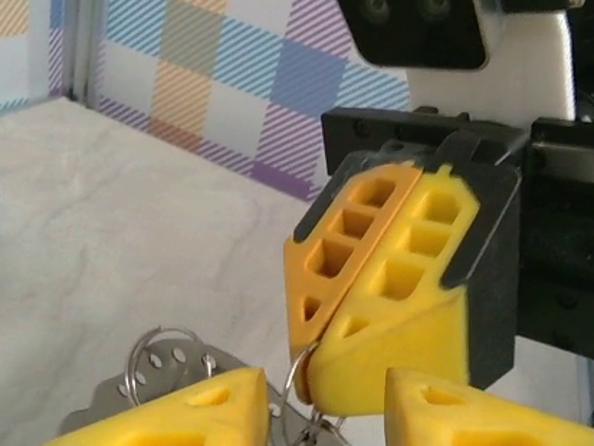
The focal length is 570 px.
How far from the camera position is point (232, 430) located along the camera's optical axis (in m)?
0.07

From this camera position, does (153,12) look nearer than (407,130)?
No

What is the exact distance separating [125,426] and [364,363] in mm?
61

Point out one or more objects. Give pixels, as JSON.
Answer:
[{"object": "keyring", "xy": [295, 393]}]

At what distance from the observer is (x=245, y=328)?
0.49m

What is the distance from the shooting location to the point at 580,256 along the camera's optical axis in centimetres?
15.7

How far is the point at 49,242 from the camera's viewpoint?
1.704 ft

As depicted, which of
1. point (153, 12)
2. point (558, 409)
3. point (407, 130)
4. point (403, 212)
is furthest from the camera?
point (153, 12)

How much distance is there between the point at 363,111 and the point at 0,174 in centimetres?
51.8

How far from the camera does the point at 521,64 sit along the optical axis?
153 mm

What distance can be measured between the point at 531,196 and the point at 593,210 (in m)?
0.02

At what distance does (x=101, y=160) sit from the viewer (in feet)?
2.17

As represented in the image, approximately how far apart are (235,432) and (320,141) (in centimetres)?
68.8

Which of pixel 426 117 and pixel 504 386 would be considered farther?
pixel 504 386

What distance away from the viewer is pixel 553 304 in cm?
16.7

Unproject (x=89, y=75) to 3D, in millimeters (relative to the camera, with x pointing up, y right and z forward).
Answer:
(217, -303, 826)

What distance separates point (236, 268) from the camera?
0.55 meters

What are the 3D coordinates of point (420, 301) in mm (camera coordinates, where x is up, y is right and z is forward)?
(-17, 27, 123)
